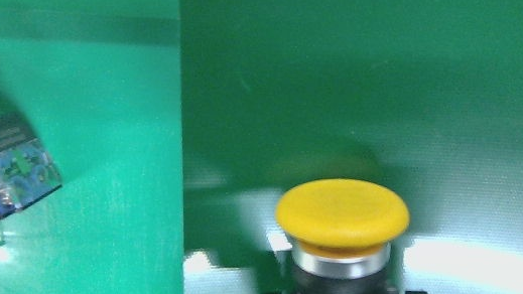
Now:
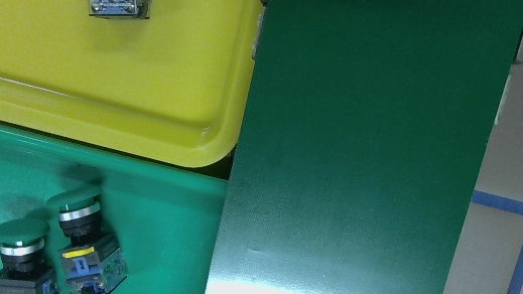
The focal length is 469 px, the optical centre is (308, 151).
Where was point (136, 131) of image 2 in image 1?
out of view
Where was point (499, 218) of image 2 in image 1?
out of view
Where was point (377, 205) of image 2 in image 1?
out of view
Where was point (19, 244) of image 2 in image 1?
out of view
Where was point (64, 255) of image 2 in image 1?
out of view
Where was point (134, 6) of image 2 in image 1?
out of view
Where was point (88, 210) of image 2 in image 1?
out of view
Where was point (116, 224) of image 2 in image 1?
[22, 100]
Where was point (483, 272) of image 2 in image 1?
out of view
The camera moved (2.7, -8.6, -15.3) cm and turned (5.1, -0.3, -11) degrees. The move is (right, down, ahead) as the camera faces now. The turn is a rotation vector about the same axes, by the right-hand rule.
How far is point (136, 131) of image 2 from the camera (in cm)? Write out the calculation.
Match in image 1: out of view, so can't triangulate
Depth by eye ≈ 33.3 cm
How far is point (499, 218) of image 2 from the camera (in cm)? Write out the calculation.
Match in image 1: out of view, so can't triangulate
Depth by eye ≈ 36.4 cm
